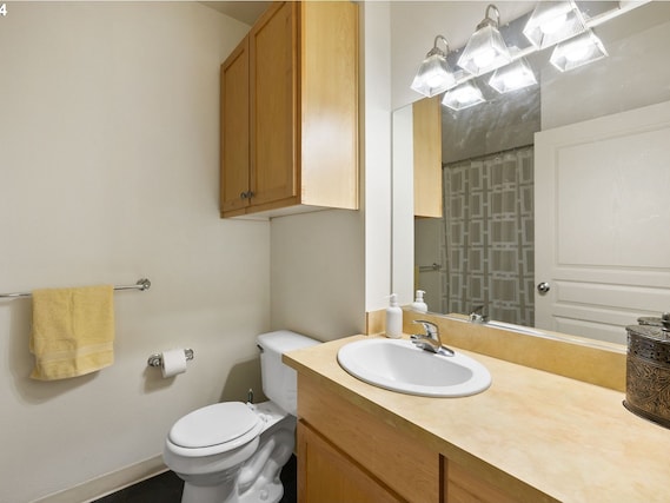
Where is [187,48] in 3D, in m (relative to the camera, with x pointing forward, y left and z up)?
(1.77, 0.84, 1.15)

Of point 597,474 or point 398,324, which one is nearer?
point 597,474

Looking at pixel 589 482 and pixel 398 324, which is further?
pixel 398 324

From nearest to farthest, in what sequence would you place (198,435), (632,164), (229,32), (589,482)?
(589,482) < (632,164) < (198,435) < (229,32)

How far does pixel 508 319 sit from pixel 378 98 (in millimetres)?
1090

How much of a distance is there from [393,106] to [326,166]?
1.65 ft

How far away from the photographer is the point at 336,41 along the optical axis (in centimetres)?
133

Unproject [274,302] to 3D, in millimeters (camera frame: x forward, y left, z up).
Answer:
(2028, 392, -329)

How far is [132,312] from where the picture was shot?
63.0 inches

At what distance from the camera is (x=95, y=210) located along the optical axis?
151 centimetres

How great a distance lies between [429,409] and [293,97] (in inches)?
46.1

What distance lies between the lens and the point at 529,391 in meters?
0.87

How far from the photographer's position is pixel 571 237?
994 mm

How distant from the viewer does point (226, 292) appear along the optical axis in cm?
190

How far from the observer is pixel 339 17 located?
134cm

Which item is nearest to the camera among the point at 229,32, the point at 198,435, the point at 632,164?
the point at 632,164

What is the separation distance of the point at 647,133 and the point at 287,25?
1268 millimetres

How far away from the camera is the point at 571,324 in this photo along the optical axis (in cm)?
100

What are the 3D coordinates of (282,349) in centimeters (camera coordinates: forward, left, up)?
(152, 26, -48)

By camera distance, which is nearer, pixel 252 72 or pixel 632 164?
pixel 632 164

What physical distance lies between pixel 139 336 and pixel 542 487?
5.74 ft

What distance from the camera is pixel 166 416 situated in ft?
5.59

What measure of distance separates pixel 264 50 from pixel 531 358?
165 centimetres
